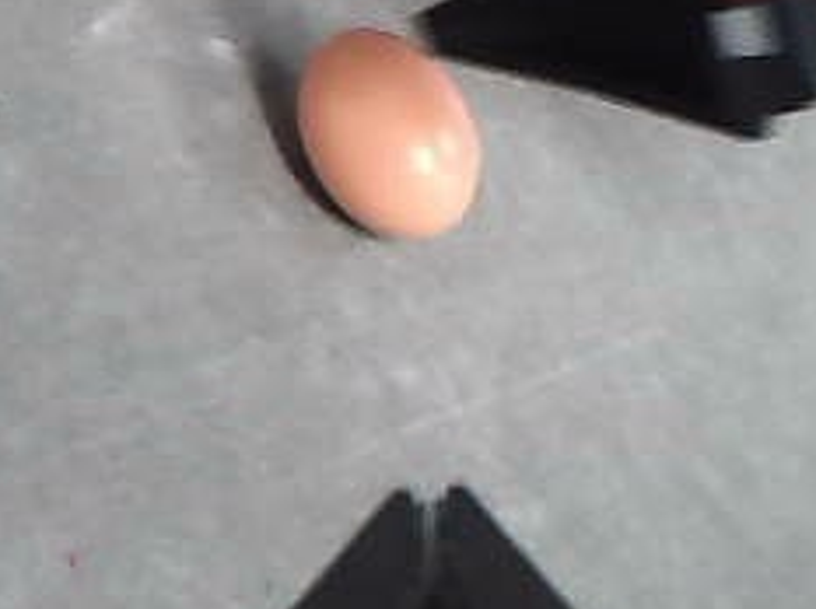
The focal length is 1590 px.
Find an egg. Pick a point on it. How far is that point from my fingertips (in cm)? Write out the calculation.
Where the fingertips would meet: at (445, 531), depth ≈ 12.3 cm
Egg: at (386, 131), depth ≈ 40.4 cm
Forward = object depth - fingertip depth = 40.4 - 12.3 = 28.1 cm
Right of the fingertips ≈ -1.3 cm
Down from the fingertips ≈ -3.4 cm
Distance = √(forward² + right² + down²) = √(28.1² + (-1.3)² + (-3.4)²) = 28.3 cm
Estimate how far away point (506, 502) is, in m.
0.406
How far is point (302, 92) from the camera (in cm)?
41.4
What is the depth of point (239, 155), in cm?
41.5
